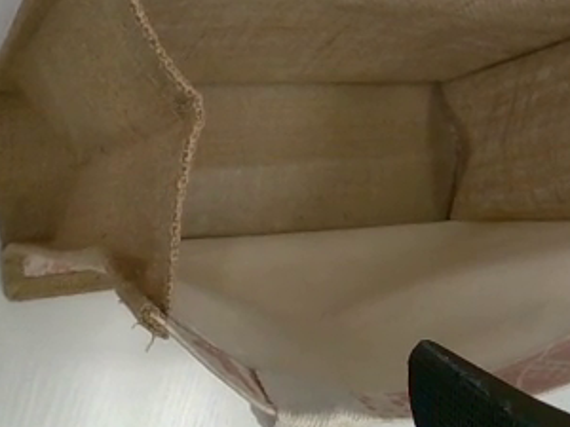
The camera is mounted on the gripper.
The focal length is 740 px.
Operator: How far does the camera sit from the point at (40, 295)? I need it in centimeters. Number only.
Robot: 42.2
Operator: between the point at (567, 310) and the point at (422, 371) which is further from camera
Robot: point at (567, 310)
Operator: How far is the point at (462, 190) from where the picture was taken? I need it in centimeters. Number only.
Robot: 53.9
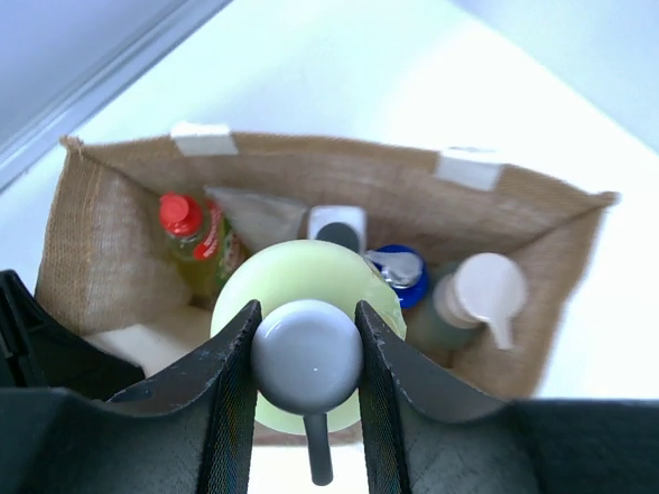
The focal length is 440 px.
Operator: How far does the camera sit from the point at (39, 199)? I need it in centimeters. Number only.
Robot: 52.2
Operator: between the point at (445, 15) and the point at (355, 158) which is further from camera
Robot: point at (445, 15)
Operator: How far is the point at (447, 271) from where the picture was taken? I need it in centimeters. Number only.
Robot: 37.7
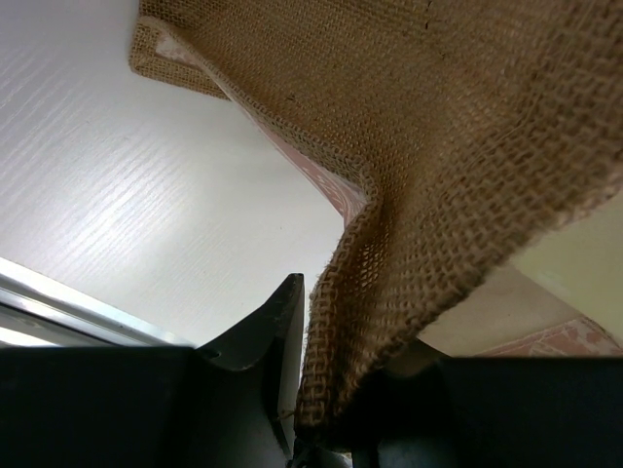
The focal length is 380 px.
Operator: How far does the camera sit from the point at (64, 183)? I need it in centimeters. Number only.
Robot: 22.2
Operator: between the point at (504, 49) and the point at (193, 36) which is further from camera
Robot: point at (193, 36)
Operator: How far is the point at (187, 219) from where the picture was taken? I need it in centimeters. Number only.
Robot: 27.9
